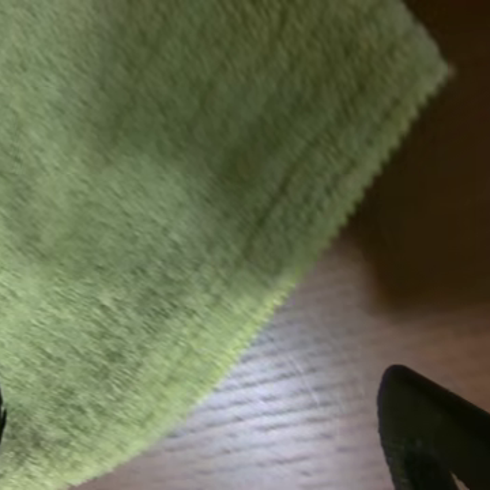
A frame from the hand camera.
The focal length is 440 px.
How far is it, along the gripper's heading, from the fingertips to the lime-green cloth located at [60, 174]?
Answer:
41 mm
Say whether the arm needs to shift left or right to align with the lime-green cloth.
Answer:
left
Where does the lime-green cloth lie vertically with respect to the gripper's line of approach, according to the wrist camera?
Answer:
up by 39 mm
